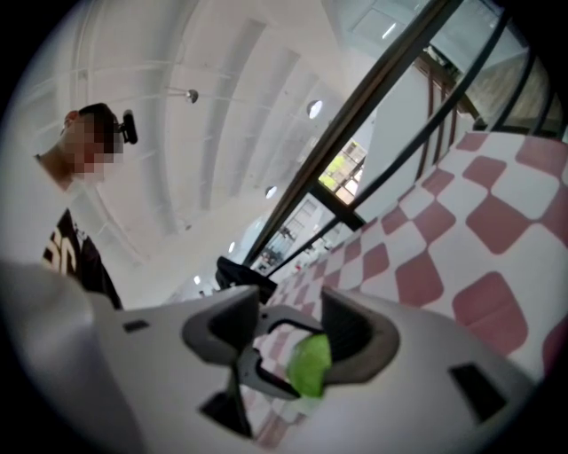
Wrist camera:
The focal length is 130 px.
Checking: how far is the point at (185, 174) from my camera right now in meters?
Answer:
2.732
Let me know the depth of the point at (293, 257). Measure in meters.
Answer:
0.788
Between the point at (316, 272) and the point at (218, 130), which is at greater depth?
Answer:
point at (218, 130)
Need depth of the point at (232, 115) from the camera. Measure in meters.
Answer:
2.609
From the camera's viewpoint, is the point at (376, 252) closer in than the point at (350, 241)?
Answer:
Yes
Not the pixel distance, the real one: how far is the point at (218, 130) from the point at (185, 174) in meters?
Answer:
1.343
